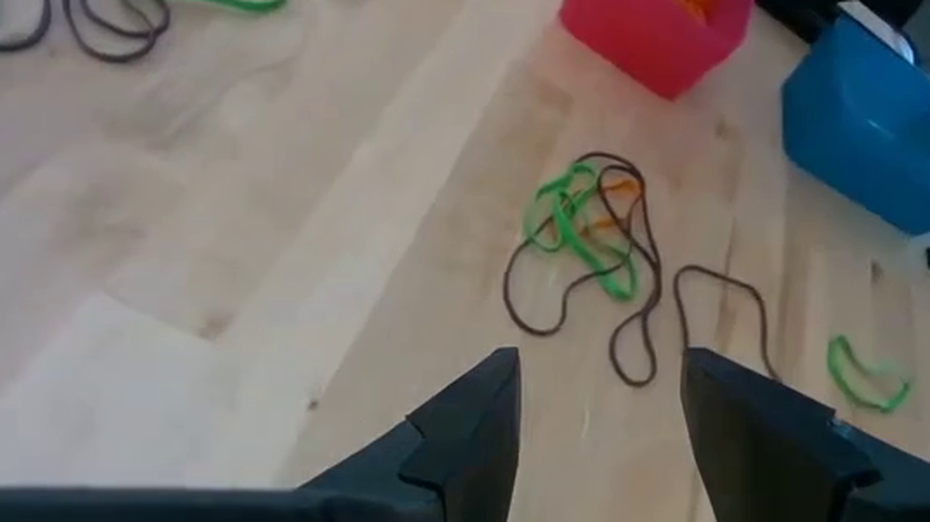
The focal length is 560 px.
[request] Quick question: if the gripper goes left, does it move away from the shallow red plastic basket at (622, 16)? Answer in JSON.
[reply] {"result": true}
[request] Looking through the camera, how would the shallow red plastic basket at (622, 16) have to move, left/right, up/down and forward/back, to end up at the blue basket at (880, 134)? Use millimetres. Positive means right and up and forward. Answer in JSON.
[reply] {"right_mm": 202, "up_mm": -71, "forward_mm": 37}
